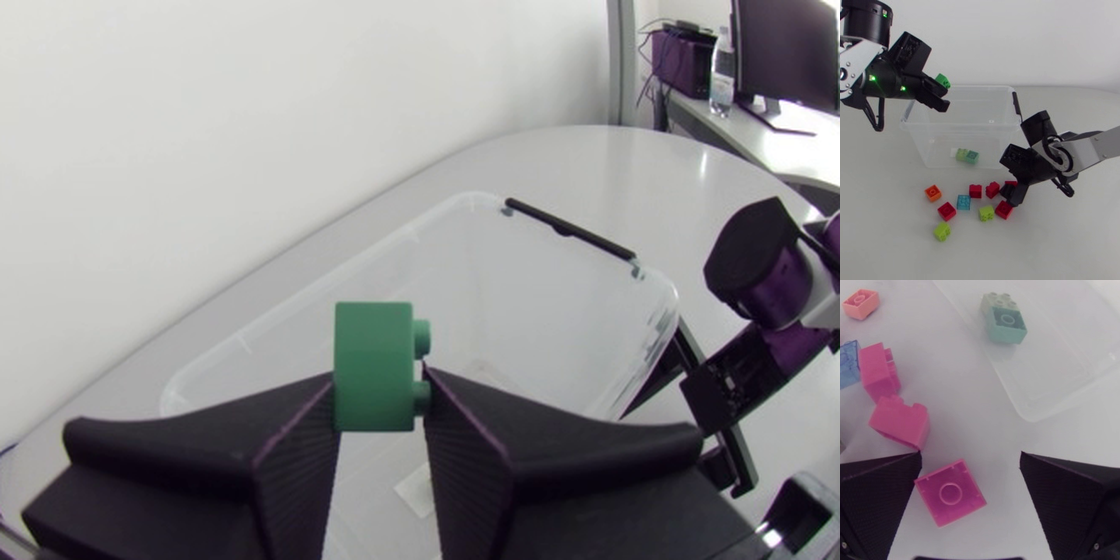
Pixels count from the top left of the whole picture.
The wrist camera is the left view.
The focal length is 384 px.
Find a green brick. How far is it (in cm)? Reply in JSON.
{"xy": [371, 359], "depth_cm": 9.7}
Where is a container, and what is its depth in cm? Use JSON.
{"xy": [568, 296], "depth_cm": 25.9}
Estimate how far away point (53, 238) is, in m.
0.373
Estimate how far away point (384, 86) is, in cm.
60.3
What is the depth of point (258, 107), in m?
0.493
